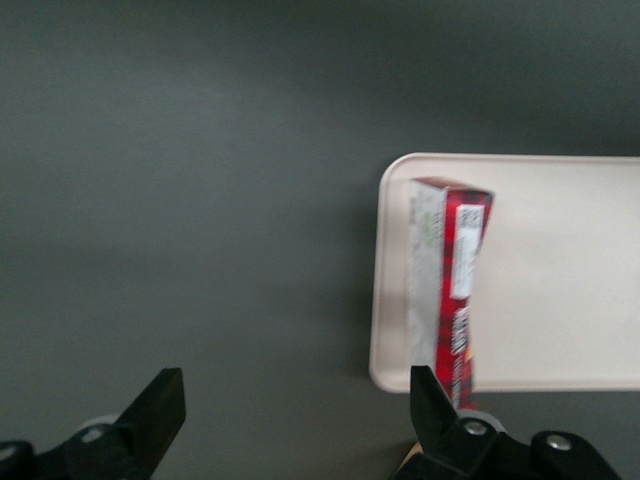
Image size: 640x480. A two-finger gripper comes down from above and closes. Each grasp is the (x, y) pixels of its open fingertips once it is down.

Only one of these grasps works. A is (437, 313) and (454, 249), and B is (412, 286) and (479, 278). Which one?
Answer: B

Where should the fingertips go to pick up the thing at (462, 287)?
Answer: [[408, 289], [481, 290]]

